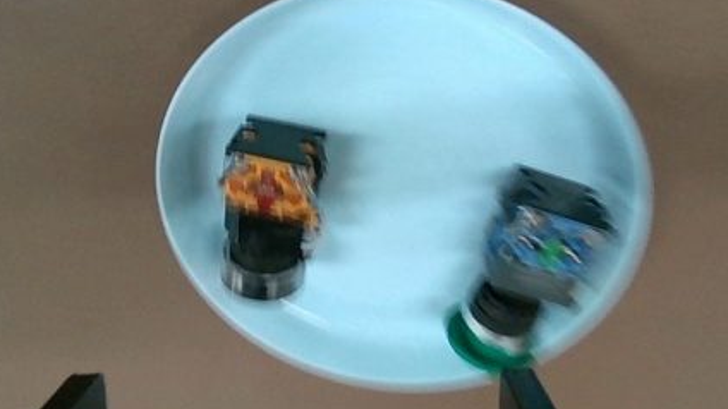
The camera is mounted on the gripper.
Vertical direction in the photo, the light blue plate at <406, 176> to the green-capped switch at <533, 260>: down.
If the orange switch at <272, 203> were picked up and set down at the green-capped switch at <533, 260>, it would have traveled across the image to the right.
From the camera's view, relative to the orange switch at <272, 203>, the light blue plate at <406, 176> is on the right.
